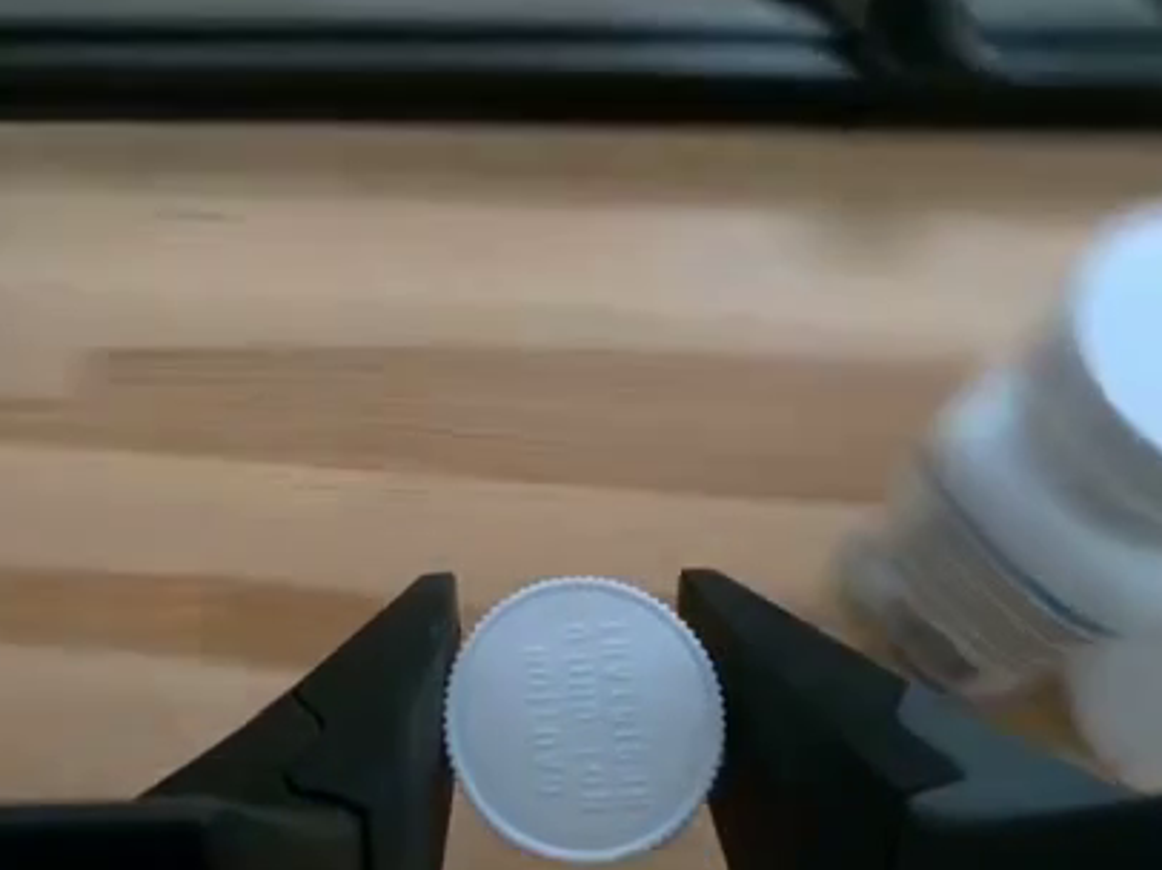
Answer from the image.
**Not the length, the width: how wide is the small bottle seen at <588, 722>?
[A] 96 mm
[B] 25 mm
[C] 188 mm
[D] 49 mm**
[B] 25 mm

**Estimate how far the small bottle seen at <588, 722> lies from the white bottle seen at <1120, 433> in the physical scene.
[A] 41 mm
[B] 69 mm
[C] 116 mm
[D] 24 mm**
[B] 69 mm

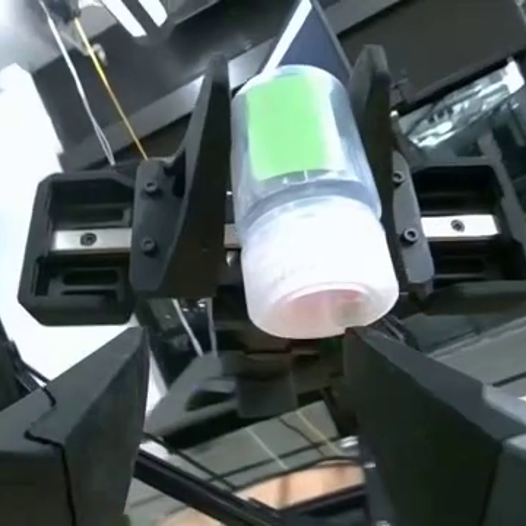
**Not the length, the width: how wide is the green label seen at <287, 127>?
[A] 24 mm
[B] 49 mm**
[A] 24 mm

